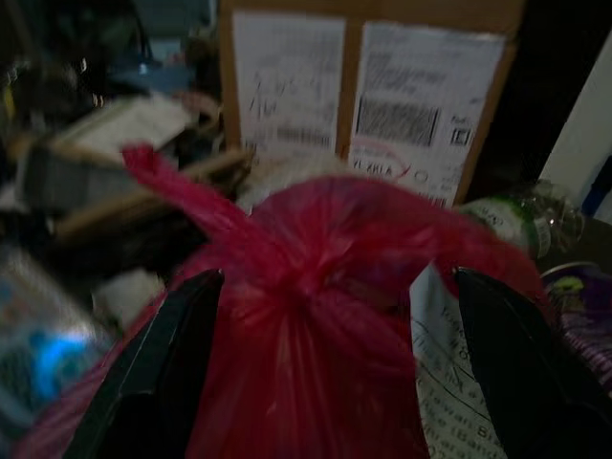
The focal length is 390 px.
**Question:** Q: distance between pixel (337, 222) and pixel (230, 142), in inches? Answer in JSON.
**Answer:** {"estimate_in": 11.3}

**Question:** How far would I have to move to get from pixel (393, 170) to pixel (146, 120) in a straight line, in inches? Answer in JSON.
**Answer:** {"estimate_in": 8.9}

**Question:** Identify the one closer to the camera: pixel (230, 142) or pixel (143, 382). Answer in JSON.
**Answer:** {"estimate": "pixel (143, 382)"}

**Question:** Find the distance between pixel (337, 222) and the camera. I need it in inches. Answer in JSON.
**Answer:** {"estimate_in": 4.7}

